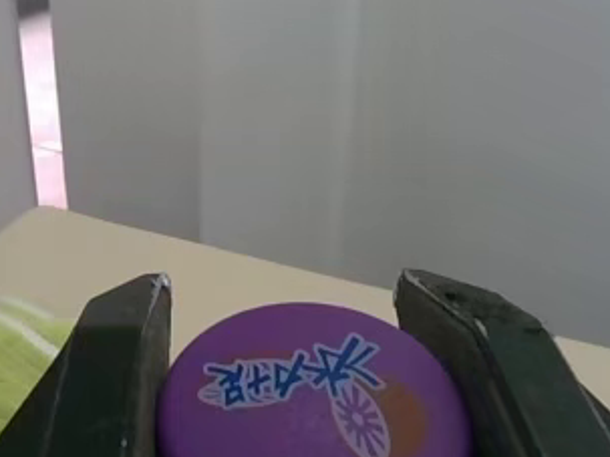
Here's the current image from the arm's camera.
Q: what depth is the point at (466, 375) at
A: The camera is 7.8 cm from the point at (466, 375).
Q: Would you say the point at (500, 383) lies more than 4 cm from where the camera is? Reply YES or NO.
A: YES
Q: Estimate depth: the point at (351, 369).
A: Somewhere near 7.8 cm.
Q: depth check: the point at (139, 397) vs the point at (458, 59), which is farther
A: The point at (458, 59) is more distant.
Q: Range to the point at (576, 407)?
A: That's 7.0 cm.
